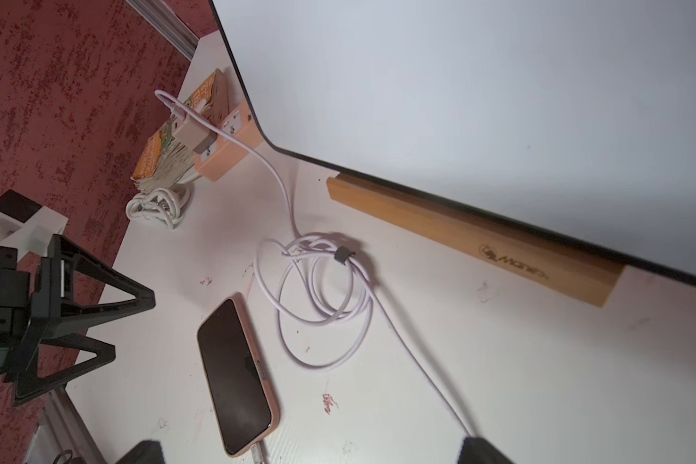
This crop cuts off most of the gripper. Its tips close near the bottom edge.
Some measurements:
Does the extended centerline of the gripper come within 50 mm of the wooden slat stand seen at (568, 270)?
No.

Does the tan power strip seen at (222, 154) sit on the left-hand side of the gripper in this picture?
Yes.

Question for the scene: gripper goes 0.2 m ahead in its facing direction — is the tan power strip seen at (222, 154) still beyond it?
Yes.

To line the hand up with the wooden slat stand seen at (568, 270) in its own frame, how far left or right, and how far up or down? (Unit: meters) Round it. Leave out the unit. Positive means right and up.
[0.13, 0.02]

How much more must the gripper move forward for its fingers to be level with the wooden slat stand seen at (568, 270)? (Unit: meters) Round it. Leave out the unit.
0.08

